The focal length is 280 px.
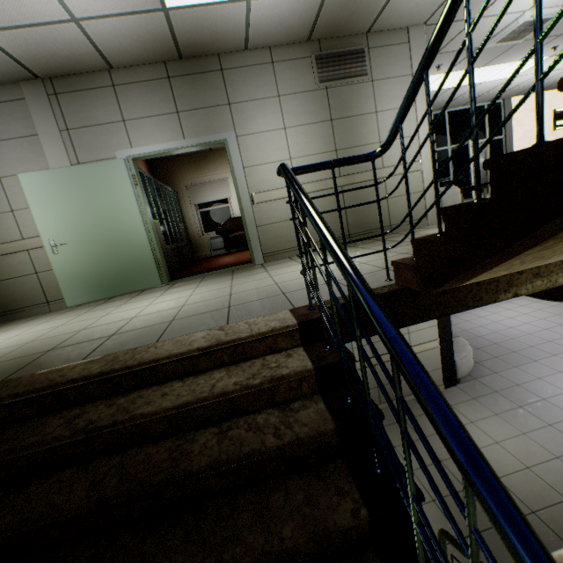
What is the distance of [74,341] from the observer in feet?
8.00

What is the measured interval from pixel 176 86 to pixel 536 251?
197 inches

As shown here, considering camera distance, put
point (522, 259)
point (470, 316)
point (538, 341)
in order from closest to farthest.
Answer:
point (522, 259)
point (538, 341)
point (470, 316)

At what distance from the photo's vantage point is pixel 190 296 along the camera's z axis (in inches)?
133

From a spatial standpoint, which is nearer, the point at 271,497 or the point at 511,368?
the point at 271,497

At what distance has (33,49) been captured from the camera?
137 inches

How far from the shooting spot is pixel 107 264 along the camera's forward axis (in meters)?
4.46

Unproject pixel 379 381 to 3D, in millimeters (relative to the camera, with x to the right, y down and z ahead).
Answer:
(356, 363, 1022)

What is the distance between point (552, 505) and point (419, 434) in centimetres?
475

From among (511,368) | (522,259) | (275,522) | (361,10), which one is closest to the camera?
(275,522)

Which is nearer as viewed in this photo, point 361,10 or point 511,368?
point 361,10

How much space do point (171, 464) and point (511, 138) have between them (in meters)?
14.5

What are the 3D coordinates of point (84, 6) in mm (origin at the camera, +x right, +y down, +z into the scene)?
(-2124, -2970, 3041)

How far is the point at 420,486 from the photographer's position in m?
4.14

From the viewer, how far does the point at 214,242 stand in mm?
9516

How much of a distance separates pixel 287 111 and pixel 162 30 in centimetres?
196

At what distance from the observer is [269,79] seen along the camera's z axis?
4.51 meters

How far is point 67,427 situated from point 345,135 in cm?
519

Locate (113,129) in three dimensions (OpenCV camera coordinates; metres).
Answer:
(-2.57, -2.32, 4.30)

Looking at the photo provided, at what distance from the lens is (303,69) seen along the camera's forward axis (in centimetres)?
456

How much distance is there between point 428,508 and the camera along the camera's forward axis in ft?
12.6

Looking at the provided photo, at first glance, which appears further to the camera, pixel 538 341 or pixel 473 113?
pixel 538 341

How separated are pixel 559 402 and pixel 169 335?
22.3 feet
